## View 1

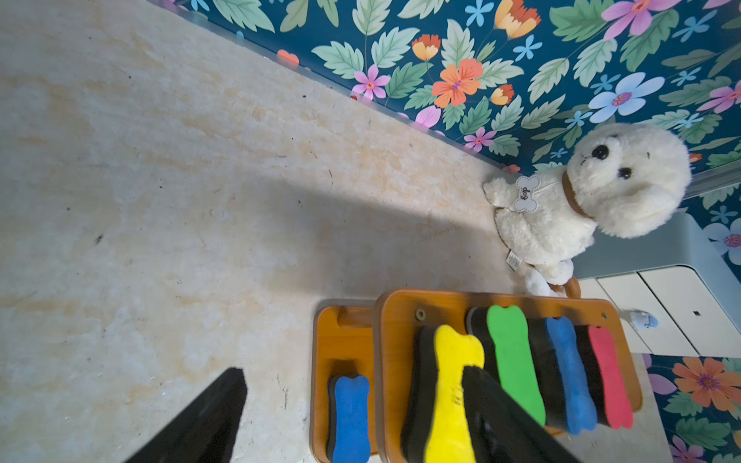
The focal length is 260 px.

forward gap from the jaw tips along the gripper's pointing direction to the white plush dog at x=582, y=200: 10.9 inches
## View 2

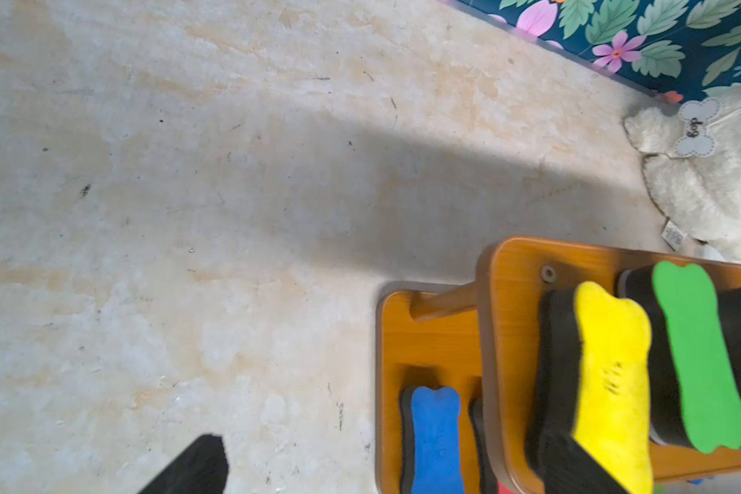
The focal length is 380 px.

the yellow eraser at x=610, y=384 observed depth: 5.4 inches
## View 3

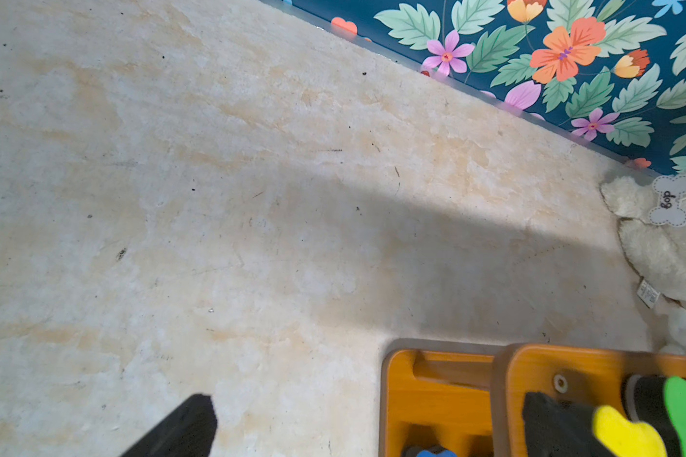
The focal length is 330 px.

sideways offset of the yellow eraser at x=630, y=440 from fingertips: 4.0 inches right
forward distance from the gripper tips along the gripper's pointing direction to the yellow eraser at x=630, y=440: 0.6 inches
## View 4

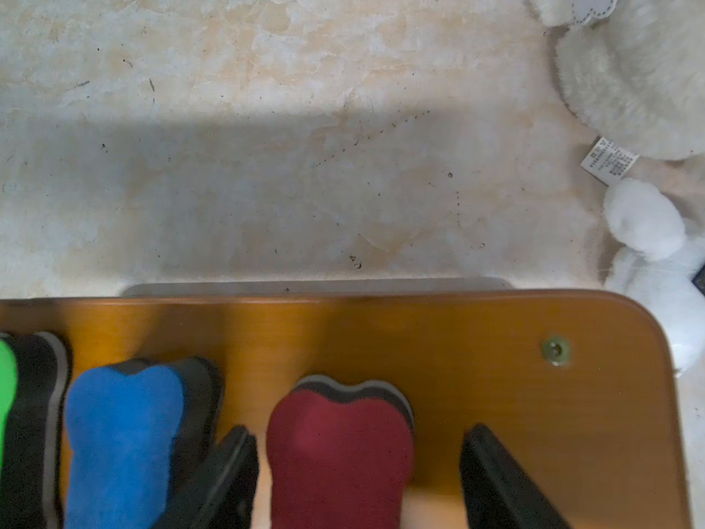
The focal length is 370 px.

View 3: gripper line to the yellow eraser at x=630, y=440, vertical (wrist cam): 1.6 inches down
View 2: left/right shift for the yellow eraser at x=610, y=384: 3.1 inches right
